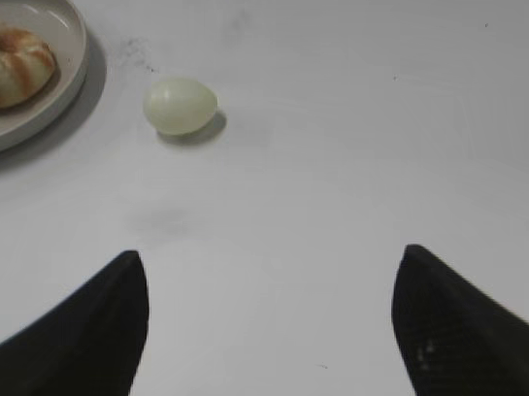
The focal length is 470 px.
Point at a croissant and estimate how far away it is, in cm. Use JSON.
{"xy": [4, 66], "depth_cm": 39.5}
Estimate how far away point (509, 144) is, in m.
0.412
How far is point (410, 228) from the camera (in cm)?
37.0
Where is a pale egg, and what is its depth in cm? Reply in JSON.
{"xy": [181, 104], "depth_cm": 37.8}
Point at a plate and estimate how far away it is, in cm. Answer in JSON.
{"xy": [67, 41], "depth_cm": 46.2}
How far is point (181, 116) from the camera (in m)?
0.381
